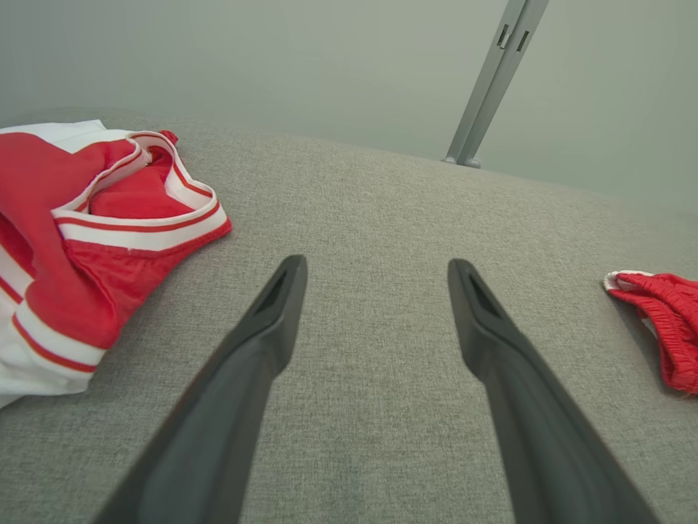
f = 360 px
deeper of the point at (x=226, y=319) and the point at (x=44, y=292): the point at (x=226, y=319)
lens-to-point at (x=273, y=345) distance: 0.08 m
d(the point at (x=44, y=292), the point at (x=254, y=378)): 0.11 m
